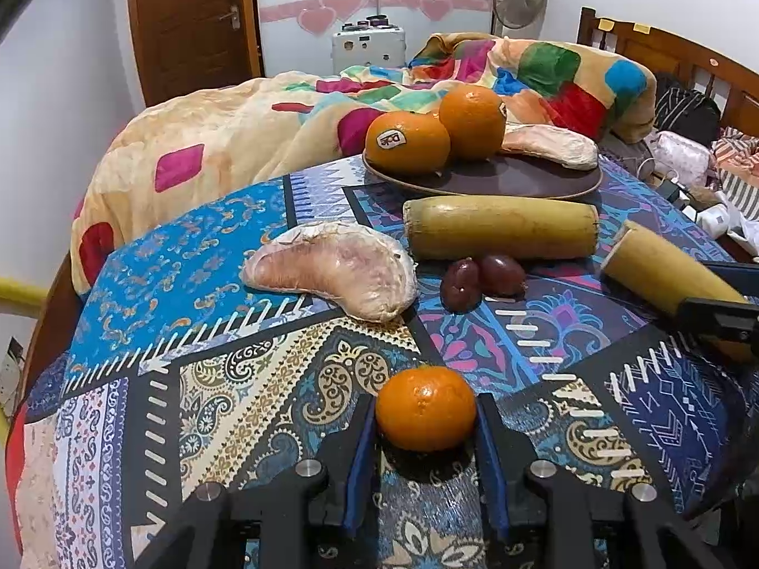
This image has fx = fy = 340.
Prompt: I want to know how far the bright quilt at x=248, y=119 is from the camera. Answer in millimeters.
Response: Around 443 mm

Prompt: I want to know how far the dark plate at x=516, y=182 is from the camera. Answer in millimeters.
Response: Around 245 mm

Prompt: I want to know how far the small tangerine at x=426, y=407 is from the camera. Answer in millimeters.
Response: Around 103 mm

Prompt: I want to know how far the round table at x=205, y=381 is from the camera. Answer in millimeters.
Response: Around 136 mm

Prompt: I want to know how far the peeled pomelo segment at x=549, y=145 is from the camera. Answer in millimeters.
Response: Around 253 mm

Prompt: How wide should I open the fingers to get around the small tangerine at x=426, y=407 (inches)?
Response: Around 1.3 in

